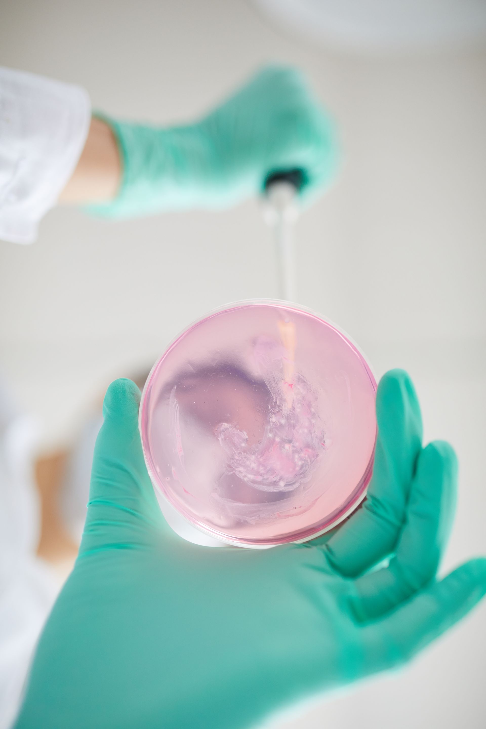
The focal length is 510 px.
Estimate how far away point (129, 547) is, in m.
0.195
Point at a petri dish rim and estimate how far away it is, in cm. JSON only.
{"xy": [200, 524], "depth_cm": 18.6}
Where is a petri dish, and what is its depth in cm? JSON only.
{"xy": [258, 426], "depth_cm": 18.0}
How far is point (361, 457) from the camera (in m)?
0.184
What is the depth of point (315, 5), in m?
0.199
